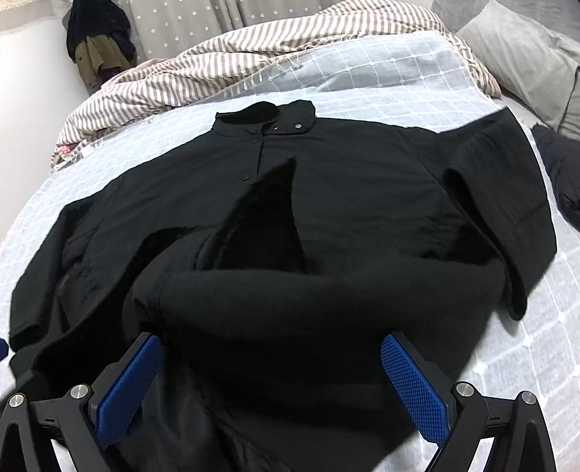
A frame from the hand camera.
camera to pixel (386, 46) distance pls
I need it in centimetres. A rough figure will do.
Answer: The estimated depth of pixel (386, 46) from the camera is 55 cm.
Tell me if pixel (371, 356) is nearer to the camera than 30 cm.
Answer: Yes.
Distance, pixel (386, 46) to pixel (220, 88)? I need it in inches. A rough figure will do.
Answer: The 3D distance between pixel (386, 46) and pixel (220, 88) comes to 19 in.
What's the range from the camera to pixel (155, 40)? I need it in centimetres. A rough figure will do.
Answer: The distance from the camera to pixel (155, 40) is 137 cm.
